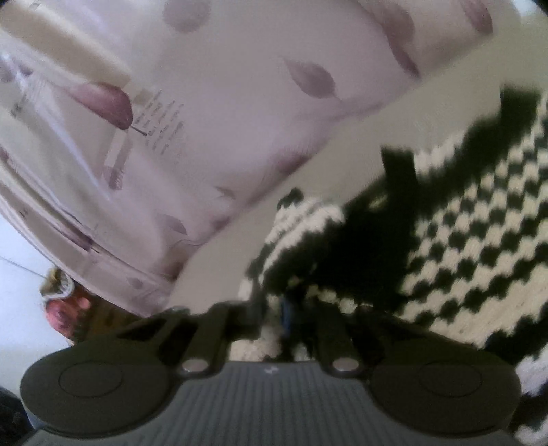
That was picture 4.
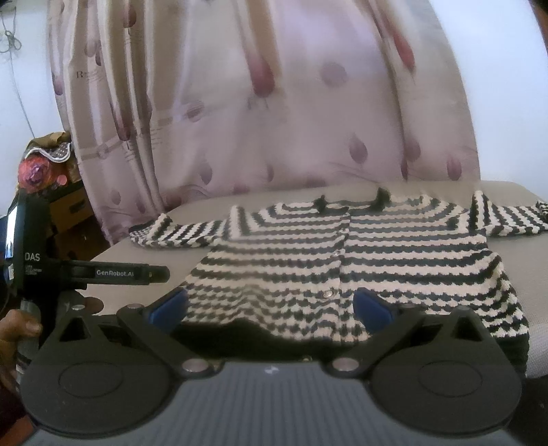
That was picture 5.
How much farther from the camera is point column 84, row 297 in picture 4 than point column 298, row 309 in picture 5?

68.1 cm

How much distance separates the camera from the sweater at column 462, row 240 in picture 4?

11.0 cm

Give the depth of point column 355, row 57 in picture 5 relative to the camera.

55.0 cm

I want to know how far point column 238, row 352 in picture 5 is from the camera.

22.1 cm

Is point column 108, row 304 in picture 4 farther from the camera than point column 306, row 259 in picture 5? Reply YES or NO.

YES

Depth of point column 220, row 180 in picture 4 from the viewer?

47.8 cm

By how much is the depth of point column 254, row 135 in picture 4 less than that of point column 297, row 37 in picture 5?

15.3 cm

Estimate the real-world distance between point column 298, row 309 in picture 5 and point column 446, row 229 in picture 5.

28.3 cm

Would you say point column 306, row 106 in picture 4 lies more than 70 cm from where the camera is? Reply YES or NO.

NO

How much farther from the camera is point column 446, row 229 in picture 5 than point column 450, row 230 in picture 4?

22.8 cm

